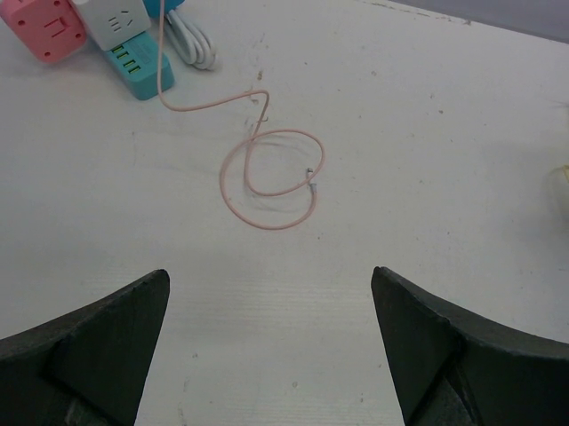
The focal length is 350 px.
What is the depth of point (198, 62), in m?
0.40
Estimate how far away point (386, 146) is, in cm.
43.5
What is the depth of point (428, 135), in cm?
45.9
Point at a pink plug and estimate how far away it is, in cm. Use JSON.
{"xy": [48, 26], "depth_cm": 32.6}
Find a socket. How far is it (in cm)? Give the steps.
Location: (113, 21)
Edges: (85, 25), (150, 25)
Span in pixels = 150 - 85 = 65 px
Real span ≈ 6.4 cm
Distance from the camera = focal length * real span / span in pixels = 350 * 6.4 / 65 = 34.5 cm
